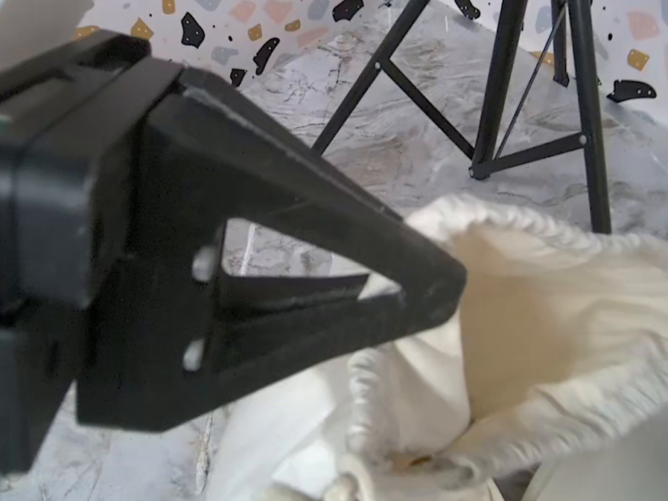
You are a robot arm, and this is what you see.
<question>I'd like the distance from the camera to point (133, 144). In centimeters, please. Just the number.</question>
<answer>8.3</answer>
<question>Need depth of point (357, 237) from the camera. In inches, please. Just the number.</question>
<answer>4.0</answer>
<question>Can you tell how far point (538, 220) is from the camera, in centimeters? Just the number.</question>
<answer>12.8</answer>
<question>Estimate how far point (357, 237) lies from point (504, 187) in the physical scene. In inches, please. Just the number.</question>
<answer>17.5</answer>
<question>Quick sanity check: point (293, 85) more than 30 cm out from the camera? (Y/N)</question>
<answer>Y.</answer>
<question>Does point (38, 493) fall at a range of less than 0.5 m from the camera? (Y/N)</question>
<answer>Y.</answer>
